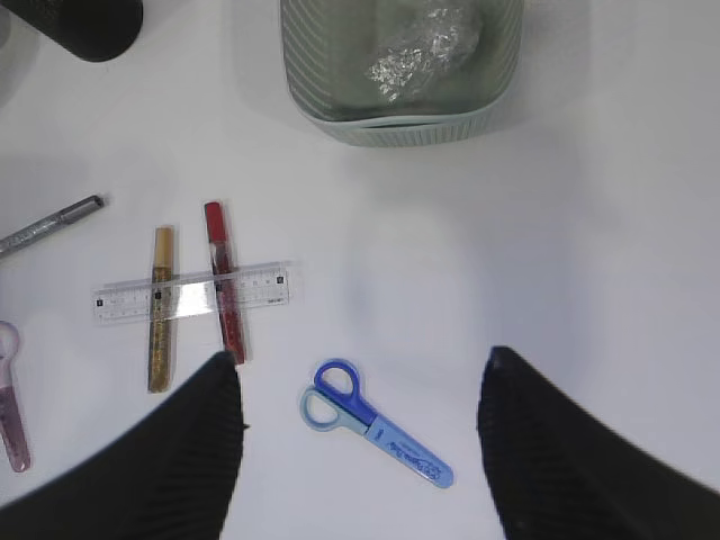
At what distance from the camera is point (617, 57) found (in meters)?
0.413

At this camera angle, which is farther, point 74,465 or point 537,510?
point 74,465

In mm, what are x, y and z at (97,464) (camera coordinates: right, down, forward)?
(-36, 30, 77)

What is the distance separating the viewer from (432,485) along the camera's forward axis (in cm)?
39.7

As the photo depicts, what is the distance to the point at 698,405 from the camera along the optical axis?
0.374 metres

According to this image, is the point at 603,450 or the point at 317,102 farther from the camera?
the point at 317,102

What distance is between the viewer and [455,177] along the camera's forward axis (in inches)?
16.69

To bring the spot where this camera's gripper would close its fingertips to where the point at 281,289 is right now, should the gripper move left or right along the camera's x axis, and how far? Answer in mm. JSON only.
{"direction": "left", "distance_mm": 62}

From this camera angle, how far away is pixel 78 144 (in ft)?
1.600

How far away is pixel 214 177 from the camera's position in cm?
46.0

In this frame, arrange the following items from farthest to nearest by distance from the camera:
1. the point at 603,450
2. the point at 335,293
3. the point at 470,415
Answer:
1. the point at 335,293
2. the point at 470,415
3. the point at 603,450

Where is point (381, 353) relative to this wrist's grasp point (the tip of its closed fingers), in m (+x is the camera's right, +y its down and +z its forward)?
(0.016, 0.054, 0.295)

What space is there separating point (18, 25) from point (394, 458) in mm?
511

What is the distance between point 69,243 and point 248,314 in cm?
17.4

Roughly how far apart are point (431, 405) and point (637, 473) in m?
0.344

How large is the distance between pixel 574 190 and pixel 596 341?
0.109 metres

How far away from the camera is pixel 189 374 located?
0.442 m

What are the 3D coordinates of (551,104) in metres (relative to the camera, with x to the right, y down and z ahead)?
(0.143, -0.109, 0.418)

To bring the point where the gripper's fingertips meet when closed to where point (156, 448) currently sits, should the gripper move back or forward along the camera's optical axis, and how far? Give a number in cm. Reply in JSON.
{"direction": "back", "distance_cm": 4.1}

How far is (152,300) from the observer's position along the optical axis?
0.444 m

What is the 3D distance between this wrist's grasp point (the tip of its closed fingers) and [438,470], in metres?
0.307

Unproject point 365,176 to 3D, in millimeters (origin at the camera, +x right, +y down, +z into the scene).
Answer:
(2, -58, 437)

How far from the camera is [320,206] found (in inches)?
17.34

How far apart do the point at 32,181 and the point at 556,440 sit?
1.729 ft

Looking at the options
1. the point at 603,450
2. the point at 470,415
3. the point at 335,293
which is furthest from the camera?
the point at 335,293
